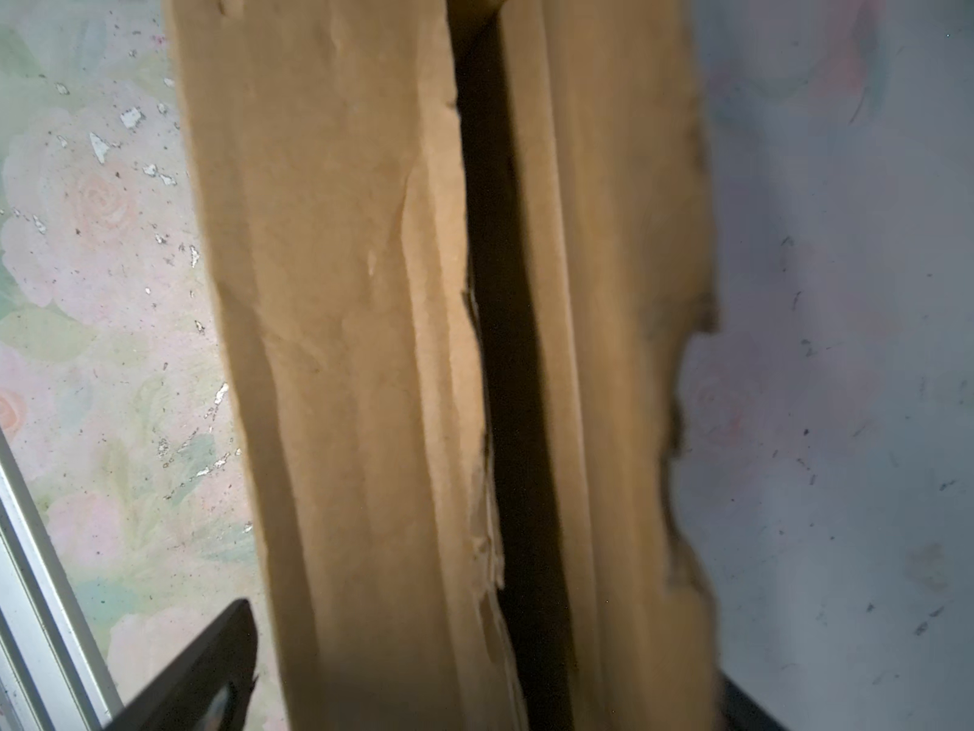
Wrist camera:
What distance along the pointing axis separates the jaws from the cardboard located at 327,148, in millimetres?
~19 millimetres
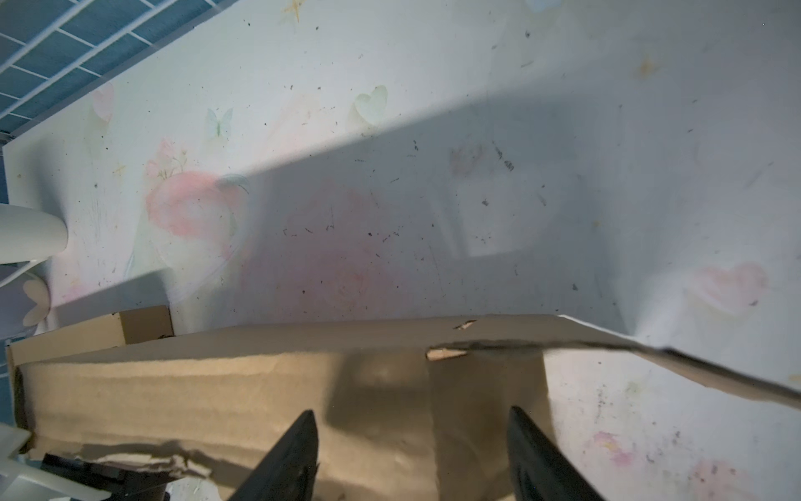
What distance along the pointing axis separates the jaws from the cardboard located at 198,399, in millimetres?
~26 millimetres
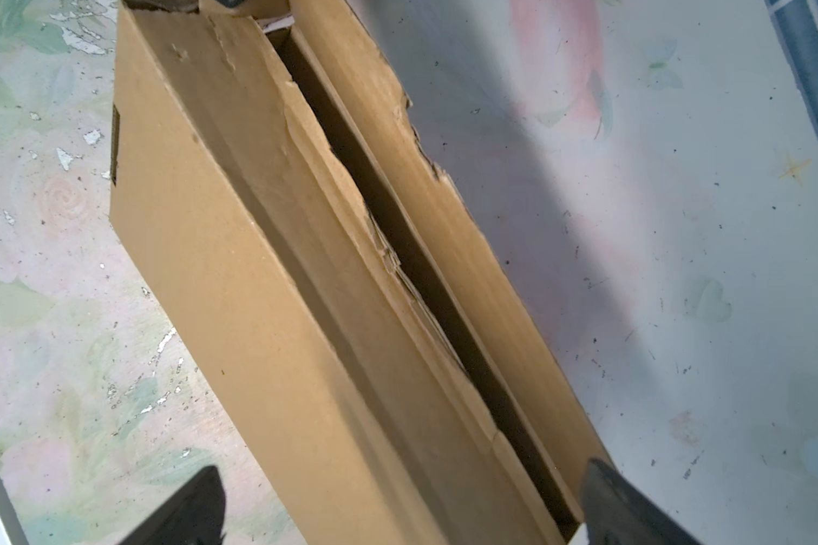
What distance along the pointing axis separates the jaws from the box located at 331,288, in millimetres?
~55 millimetres
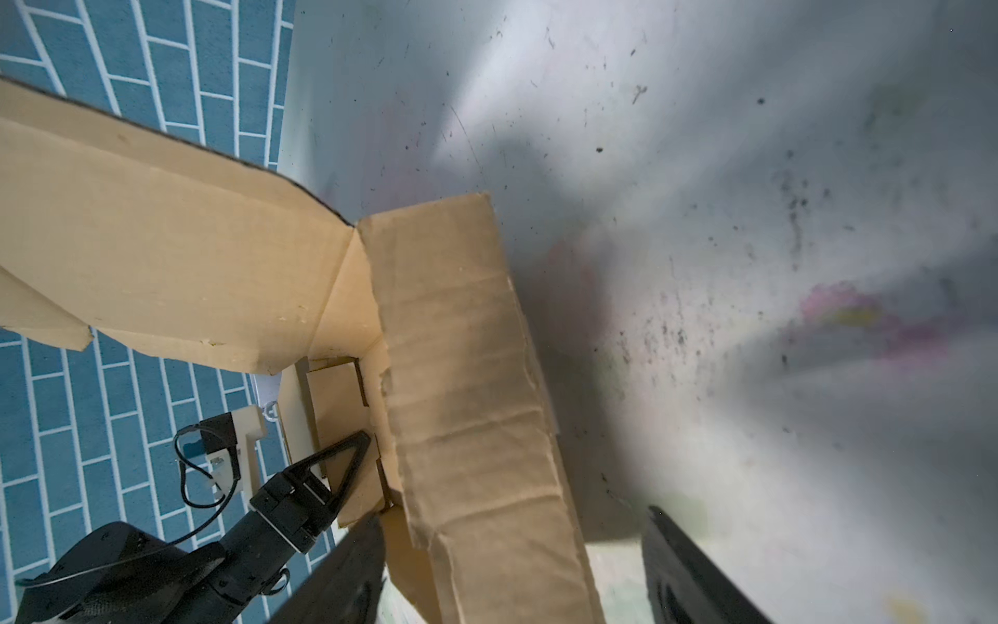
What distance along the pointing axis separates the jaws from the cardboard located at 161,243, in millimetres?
~100 millimetres
